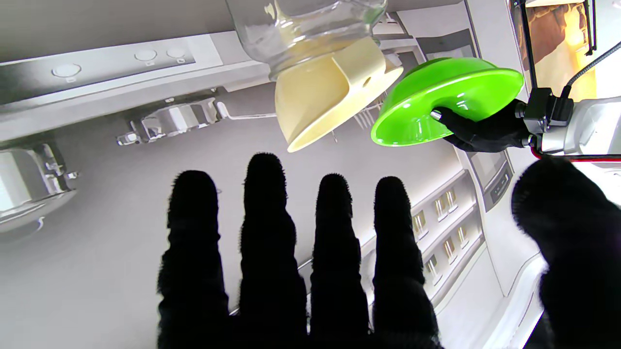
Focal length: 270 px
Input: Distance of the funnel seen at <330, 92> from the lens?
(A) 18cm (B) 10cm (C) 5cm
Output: (A)
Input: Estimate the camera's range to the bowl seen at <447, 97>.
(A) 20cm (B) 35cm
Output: (B)
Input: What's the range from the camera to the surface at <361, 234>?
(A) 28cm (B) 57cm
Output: (B)
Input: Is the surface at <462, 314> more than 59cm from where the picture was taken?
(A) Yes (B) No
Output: (A)
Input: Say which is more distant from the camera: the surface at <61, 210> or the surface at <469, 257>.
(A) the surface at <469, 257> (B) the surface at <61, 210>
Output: (A)
